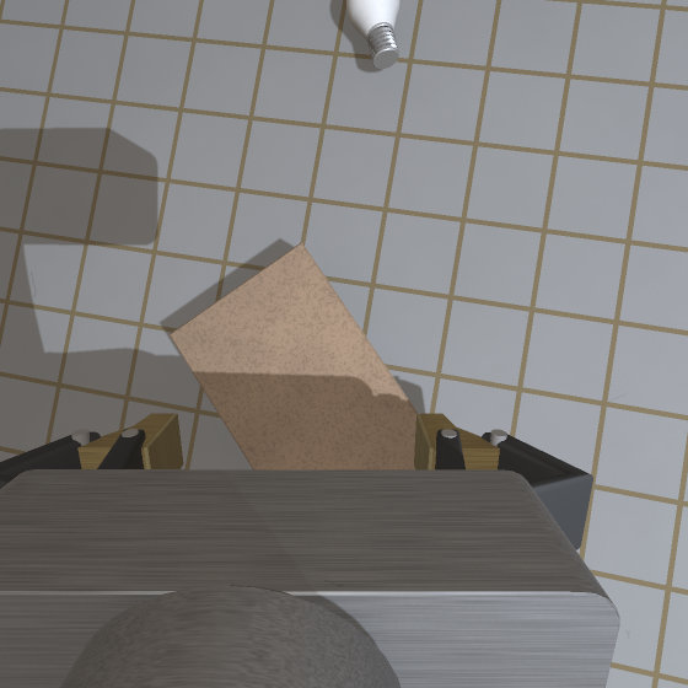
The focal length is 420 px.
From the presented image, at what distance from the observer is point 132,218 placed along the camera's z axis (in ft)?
0.66

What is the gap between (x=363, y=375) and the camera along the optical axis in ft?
0.54

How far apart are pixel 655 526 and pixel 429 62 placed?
22.2 centimetres

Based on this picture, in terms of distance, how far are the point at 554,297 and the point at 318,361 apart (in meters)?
0.10

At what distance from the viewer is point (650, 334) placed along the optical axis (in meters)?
0.18

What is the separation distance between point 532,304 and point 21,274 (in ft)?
0.79

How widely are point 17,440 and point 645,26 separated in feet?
1.12

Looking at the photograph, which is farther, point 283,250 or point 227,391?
point 283,250

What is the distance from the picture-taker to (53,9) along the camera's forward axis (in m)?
0.21

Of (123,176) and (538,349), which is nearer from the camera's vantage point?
(538,349)

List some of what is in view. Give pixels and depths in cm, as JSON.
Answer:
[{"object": "bulb", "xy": [376, 28], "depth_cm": 17.8}, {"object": "box", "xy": [297, 375], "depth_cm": 16.6}]

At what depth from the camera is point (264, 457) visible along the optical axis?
16.6 cm

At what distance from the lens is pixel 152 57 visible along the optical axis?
0.674ft

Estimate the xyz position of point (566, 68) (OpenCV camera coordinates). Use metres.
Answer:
(0.098, -0.121, 0.187)

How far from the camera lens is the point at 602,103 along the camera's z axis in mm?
185

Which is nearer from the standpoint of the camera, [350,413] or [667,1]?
[350,413]

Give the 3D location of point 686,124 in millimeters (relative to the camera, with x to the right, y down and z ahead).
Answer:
(146, -93, 181)

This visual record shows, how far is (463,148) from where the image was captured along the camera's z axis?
0.621 ft
